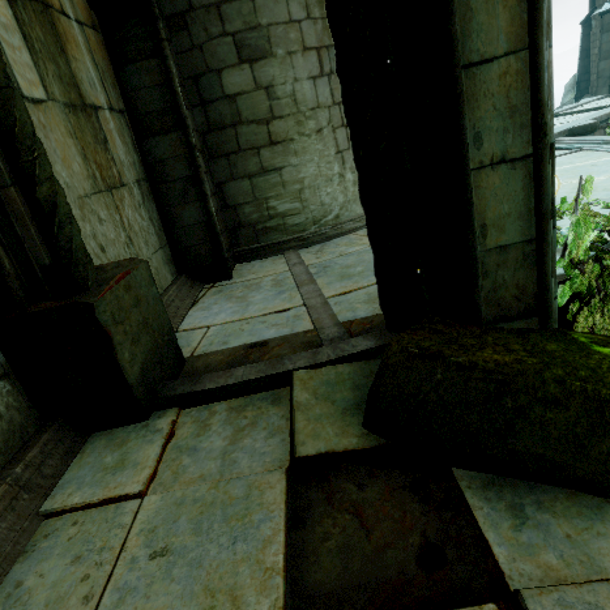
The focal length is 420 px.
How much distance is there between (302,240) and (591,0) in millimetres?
26733

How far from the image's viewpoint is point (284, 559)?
1.71 meters

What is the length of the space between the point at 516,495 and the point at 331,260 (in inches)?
170

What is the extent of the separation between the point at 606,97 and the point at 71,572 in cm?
2735

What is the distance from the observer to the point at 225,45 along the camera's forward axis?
5.97 m

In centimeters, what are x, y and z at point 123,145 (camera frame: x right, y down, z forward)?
(-229, -201, 525)

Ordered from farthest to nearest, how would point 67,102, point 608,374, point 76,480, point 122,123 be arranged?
point 122,123 > point 67,102 > point 76,480 > point 608,374

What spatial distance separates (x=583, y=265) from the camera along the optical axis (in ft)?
11.0

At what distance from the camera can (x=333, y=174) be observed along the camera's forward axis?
6.95 m

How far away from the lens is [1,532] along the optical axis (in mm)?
2153

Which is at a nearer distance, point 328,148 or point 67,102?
point 67,102

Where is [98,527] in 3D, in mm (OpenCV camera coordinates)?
(-1045, 1123, 2129)

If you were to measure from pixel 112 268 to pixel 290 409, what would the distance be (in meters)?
1.95

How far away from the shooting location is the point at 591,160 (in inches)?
313

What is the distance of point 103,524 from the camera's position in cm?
214

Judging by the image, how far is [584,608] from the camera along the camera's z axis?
4.36ft

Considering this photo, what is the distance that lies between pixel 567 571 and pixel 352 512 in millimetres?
835

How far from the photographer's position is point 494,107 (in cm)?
224

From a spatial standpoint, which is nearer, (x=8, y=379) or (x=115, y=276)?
(x=8, y=379)

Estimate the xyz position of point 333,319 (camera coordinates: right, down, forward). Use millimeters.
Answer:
(268, 131, 3897)

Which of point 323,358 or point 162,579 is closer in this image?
point 162,579

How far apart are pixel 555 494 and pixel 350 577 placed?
3.01ft

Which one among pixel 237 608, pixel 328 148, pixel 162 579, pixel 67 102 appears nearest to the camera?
pixel 237 608
